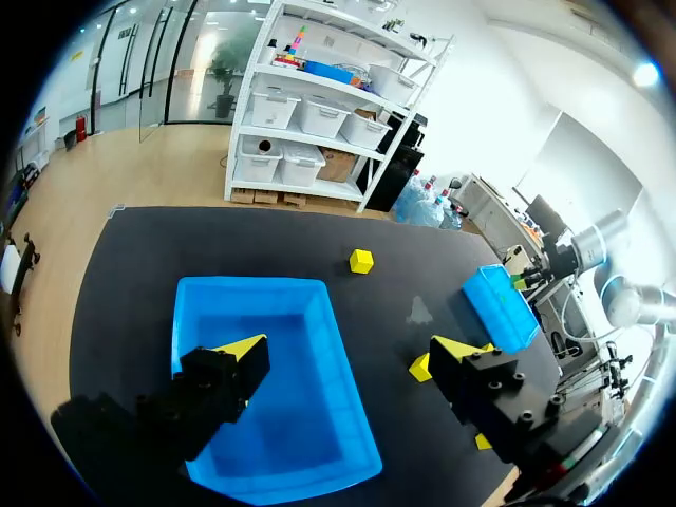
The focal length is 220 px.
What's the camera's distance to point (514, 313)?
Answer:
~0.49 metres
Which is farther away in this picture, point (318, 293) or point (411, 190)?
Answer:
Point (411, 190)
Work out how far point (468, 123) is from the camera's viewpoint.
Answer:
~2.03 metres
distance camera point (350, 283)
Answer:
~0.37 metres
